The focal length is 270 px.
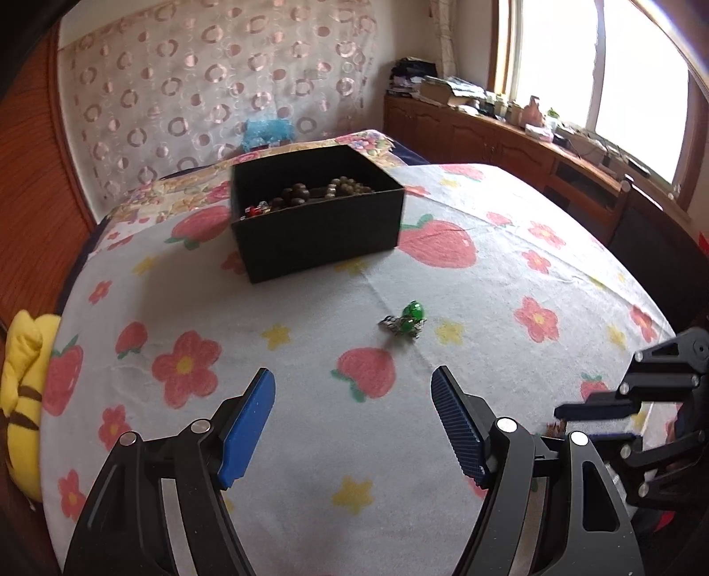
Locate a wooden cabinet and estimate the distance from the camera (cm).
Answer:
[510,146], 108.1 cm

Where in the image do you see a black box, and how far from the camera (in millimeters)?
(317,222), 181 millimeters

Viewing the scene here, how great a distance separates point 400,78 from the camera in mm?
1587

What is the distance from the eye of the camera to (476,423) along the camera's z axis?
0.243 feet

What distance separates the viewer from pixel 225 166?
109.4 centimetres

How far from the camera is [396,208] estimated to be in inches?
7.77

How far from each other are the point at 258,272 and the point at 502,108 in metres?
1.923

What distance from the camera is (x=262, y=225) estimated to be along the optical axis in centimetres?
16.5

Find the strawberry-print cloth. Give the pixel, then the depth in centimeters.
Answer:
(310,355), 16.1 centimeters

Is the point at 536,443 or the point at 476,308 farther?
the point at 476,308

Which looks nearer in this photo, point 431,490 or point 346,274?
point 431,490

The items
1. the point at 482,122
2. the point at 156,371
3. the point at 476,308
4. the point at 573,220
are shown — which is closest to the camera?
the point at 156,371

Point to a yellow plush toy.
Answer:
(22, 399)

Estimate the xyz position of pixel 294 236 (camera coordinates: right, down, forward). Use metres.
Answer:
(-0.041, -0.045, 0.182)

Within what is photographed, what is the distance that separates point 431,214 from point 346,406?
0.216 metres

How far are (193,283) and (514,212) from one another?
365 millimetres

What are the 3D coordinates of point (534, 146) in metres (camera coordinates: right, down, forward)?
(0.874, -0.753, 0.949)

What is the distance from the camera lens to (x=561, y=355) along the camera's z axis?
0.157 metres

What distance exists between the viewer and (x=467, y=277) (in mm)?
209

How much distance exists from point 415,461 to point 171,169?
2199 millimetres

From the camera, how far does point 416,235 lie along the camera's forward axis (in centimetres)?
24.4
